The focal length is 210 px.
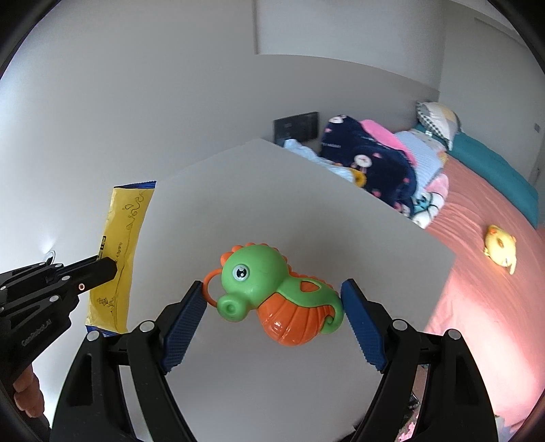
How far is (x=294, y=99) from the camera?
18.31 inches

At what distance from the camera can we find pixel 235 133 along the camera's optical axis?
0.426 m

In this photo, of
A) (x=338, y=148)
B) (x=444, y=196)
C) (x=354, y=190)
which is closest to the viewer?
(x=354, y=190)

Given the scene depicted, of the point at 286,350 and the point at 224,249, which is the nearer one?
the point at 286,350

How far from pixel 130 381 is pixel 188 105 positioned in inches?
16.95

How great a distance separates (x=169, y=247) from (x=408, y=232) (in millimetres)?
335

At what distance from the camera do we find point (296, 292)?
0.315ft

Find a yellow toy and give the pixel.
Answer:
[499,248]

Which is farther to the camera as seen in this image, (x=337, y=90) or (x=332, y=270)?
(x=337, y=90)

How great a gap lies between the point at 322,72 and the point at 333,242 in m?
0.510

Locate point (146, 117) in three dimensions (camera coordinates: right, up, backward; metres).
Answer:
(-0.225, 0.199, -0.278)

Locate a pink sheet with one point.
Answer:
[477, 306]

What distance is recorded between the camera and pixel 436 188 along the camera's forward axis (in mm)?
664

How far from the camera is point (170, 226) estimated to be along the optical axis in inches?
10.89

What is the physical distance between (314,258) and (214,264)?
0.383 ft

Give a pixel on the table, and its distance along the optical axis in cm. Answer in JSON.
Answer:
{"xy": [273, 204], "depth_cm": 30.3}

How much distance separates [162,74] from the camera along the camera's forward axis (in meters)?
0.245

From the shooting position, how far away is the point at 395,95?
79.4 centimetres

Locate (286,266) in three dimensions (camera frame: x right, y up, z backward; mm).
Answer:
(6, -19, -106)

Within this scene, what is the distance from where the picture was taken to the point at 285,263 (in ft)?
0.351
